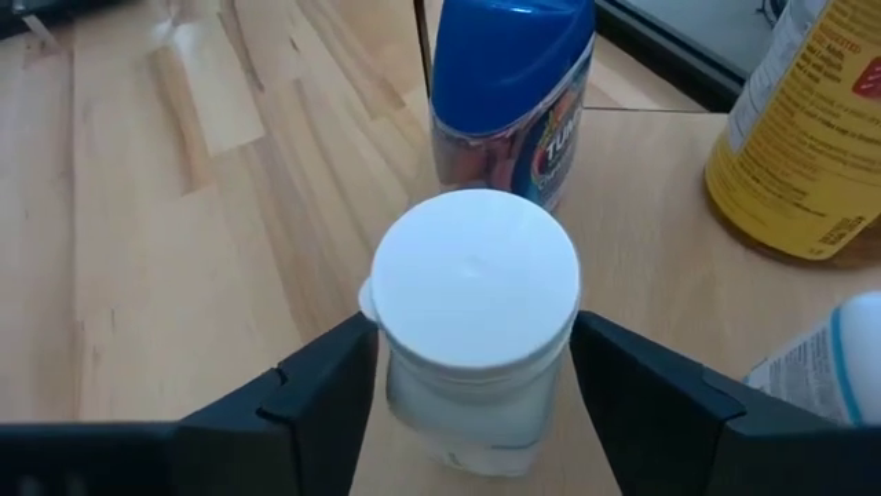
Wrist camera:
**Checking: how far is the amber yellow-capped bottle at pixel (x=812, y=126) from my camera right now? (in inches) Round it.**
About 5 inches.

**To point directly at the blue-capped bottle at pixel (x=512, y=83), which way does the arm need to shift in the wrist camera view, upward or downward?**
Up.

**Is the gripper currently to the right of the amber yellow-capped bottle at pixel (x=812, y=126), so that it must move left?**
No.

**Checking: how far is the blue-capped bottle at pixel (x=512, y=83) from my camera right now? (in inches) Round it.**
About 5 inches.

**Relative to the gripper, is the blue-capped bottle at pixel (x=512, y=83) on the left?**
No.

